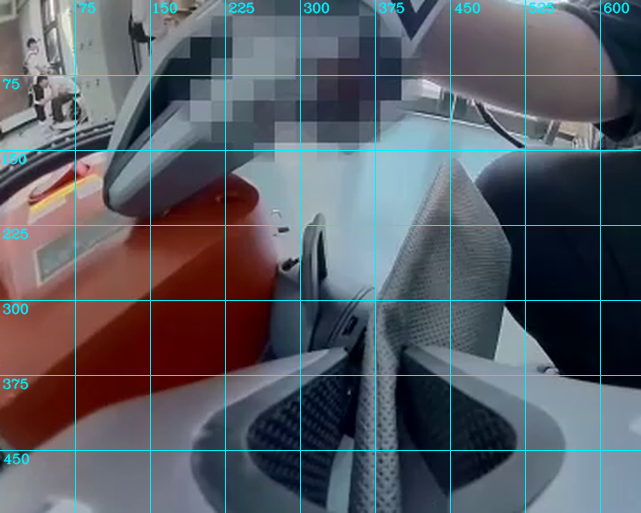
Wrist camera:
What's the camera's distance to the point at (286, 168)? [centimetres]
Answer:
About 114.6 cm
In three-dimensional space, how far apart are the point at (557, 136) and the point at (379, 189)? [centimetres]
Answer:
About 177.6 cm
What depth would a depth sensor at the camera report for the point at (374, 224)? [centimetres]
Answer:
About 86.2 cm
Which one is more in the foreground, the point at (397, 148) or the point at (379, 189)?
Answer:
The point at (379, 189)
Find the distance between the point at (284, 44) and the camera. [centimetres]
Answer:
About 8.4 cm
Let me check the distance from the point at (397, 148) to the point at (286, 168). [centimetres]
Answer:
About 61.4 cm
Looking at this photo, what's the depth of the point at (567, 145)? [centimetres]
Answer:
About 139.9 cm
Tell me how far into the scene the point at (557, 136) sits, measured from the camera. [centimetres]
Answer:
About 143.4 cm
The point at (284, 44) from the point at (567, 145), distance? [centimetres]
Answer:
About 244.3 cm
